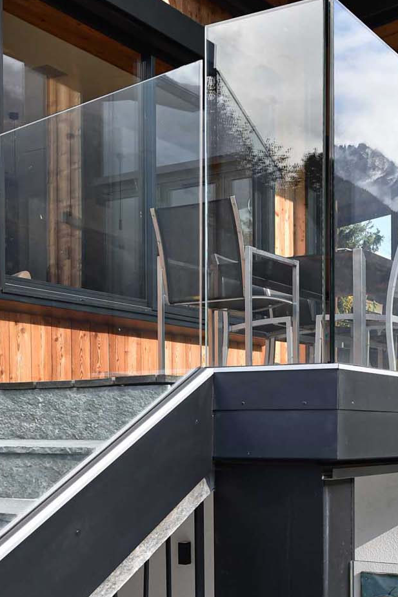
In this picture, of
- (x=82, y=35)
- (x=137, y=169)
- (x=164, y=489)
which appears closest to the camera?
(x=164, y=489)

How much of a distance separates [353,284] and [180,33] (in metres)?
3.60

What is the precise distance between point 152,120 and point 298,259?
2.08ft

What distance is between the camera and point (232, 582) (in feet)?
8.54

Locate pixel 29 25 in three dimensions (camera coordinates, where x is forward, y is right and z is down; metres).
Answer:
(5.17, -0.88, -1.41)

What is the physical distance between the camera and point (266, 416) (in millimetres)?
2598

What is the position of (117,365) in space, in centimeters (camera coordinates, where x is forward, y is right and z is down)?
(266, -23, 19)

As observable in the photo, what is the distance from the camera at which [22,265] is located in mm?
3220

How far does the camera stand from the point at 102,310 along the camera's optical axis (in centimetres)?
287

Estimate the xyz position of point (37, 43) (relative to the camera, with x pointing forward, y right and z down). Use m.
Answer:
(5.19, -0.85, -1.32)

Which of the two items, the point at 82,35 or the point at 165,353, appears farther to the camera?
the point at 82,35

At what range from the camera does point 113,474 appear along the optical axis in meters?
2.32

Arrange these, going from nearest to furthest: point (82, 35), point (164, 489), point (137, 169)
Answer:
point (164, 489), point (137, 169), point (82, 35)

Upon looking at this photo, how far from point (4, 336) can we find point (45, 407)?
0.96 metres

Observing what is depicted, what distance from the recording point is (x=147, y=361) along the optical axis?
2.68 meters

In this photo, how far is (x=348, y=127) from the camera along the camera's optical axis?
9.28 feet

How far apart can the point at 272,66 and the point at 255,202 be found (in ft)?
1.32

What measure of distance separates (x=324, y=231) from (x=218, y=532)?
928 mm

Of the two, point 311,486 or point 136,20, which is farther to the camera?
point 136,20

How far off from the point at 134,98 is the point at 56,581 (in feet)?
4.91

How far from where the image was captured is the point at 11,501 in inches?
84.6

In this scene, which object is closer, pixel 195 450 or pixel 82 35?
pixel 195 450

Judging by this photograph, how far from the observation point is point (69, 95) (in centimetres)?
539
